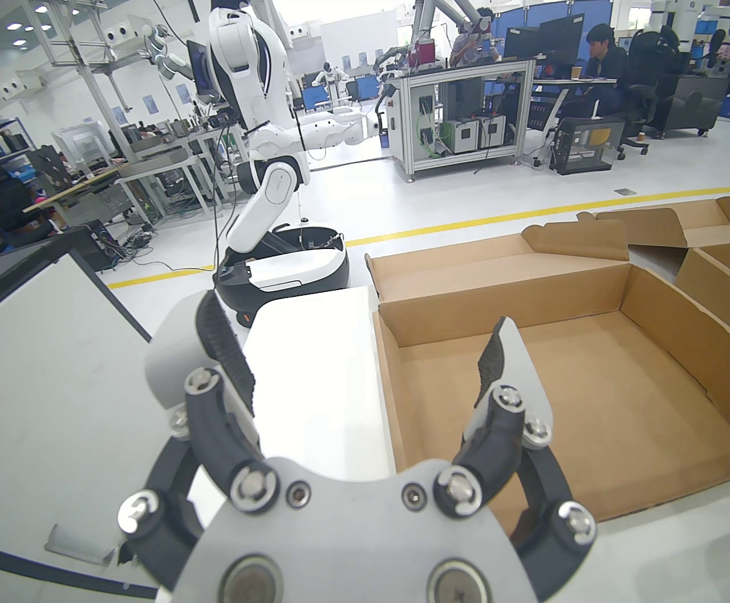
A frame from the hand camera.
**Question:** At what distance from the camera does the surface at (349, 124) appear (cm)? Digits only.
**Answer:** 94.4

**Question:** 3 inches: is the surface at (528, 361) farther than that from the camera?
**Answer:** Yes

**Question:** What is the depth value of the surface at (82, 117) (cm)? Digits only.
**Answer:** 353.4

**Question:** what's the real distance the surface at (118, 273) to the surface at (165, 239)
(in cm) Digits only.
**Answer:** 58.7

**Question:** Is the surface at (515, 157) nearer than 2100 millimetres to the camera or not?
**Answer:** No

